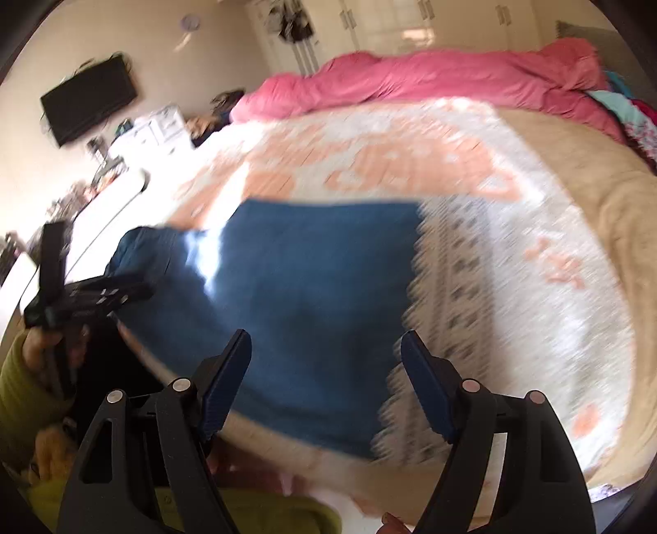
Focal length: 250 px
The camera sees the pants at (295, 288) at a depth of 20.2 cm.
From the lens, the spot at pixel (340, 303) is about 17.9 cm away.
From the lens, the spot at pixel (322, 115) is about 68.3 cm away.
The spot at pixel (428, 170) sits 29.7 cm from the camera.
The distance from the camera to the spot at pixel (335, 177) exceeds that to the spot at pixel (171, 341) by 13.3 cm.
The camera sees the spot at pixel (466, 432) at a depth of 5.0 cm.
